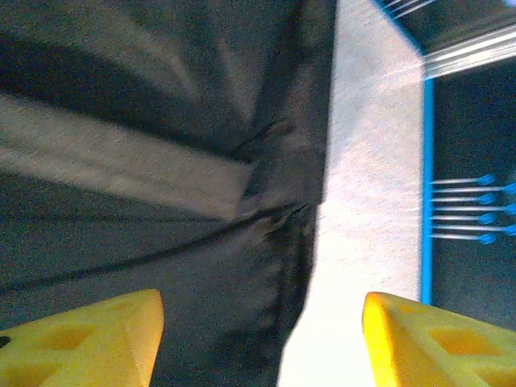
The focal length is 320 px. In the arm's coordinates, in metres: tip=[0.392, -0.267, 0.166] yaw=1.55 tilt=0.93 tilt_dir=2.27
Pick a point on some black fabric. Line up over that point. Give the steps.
Black fabric: at (161, 121)
Going straight down, the gripper lands at: (126, 268)
Error right in the image ≈ 0.002 m
Error up in the image ≈ 0.074 m
Image right, in the arm's axes = (cos(yaw), sin(yaw)) = (cos(1.55), sin(1.55)) = (0.021, 1.000)
Image up, in the arm's axes = (-sin(yaw), cos(yaw)) = (-1.000, 0.021)
Move = error right * image right + error up * image up = 0.002 * (0.021, 1.000) + 0.074 * (-1.000, 0.021) = (-0.074, 0.004) m
New position = tip + move = (0.392, -0.267) + (-0.074, 0.004) = (0.318, -0.263) m
Distance to move = sqrt((-0.074)^2 + 0.004^2) = 0.074 m
Lined up to begin with (within 0.02 m)? 0.074 >= 0.02, so no
